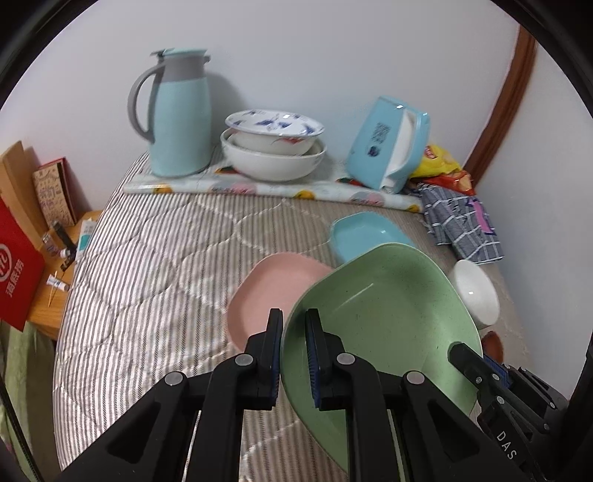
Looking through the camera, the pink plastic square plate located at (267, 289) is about 10.5 inches away.
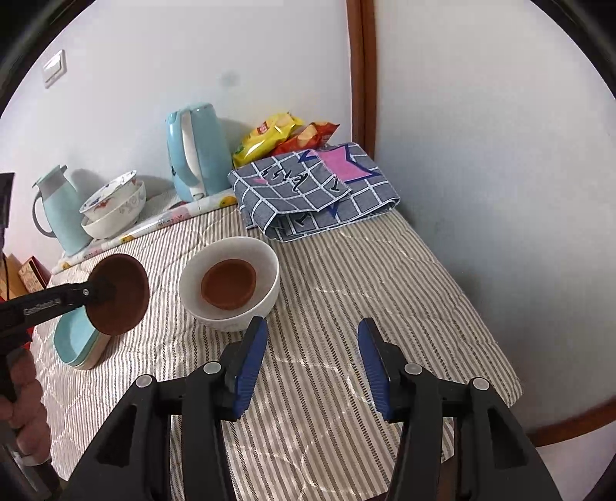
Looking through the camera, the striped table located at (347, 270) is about 12.8 inches away.
